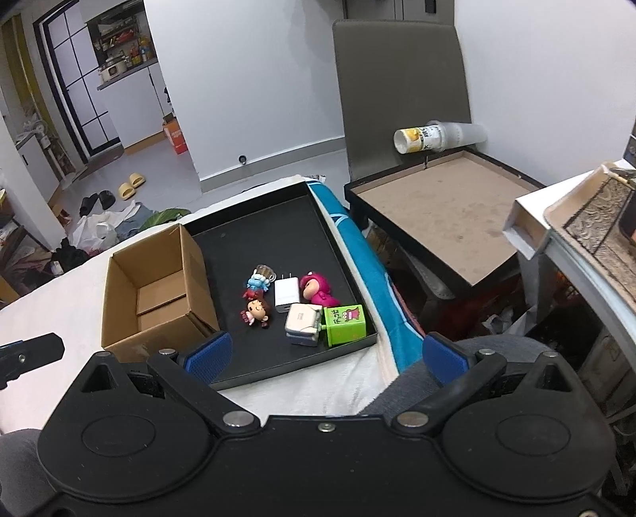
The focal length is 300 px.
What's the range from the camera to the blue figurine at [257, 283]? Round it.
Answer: 45 cm
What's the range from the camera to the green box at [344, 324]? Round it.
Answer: 36 cm
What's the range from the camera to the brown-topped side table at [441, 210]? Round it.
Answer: 58 cm
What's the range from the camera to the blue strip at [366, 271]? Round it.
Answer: 46 cm
